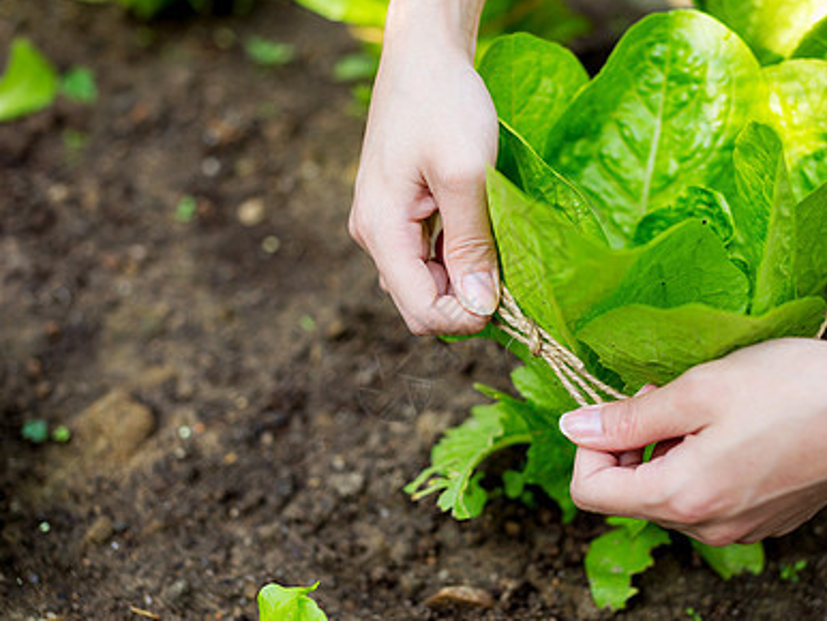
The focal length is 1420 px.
- Is the small pebble at pixel (461,598) more distant from the camera than 30 cm? (Y/N)
- Y.
- Is the surface at (118,258) more distant from the camera than 60 cm? (Y/N)
- Y.
- Is the surface at (418,455) more distant from the camera than 200 cm? (Y/N)
- N.
- Is the surface at (414,234) more distant from the camera than 130 cm? (Y/N)
- N.
